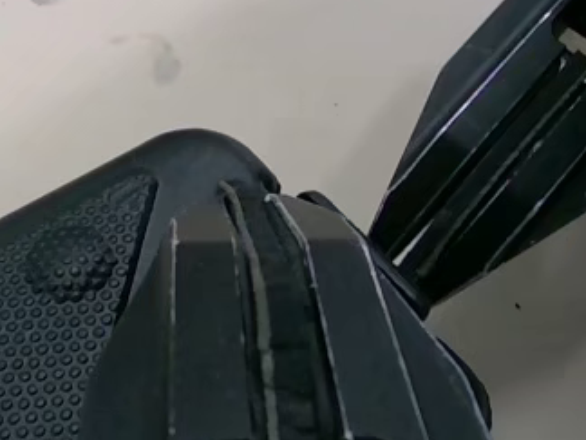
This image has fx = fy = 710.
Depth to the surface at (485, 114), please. 0.128 m
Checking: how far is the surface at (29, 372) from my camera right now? 0.085 m
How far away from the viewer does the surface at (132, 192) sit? 0.102 m
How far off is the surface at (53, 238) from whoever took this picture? 0.097 m
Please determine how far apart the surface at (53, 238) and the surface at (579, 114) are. 0.091 m
